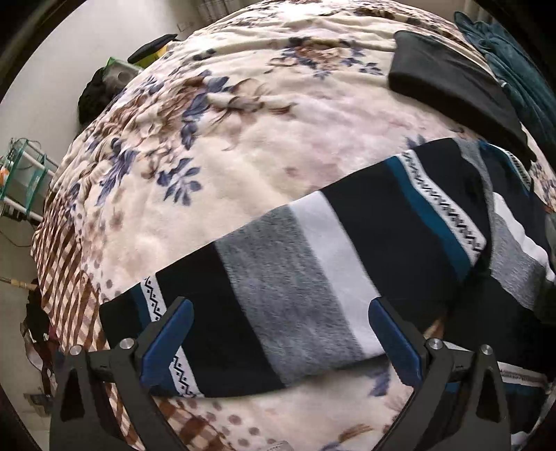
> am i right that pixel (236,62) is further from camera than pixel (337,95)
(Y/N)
Y
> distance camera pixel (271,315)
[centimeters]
around 14.9 centimeters
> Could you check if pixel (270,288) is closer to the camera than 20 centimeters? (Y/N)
Y
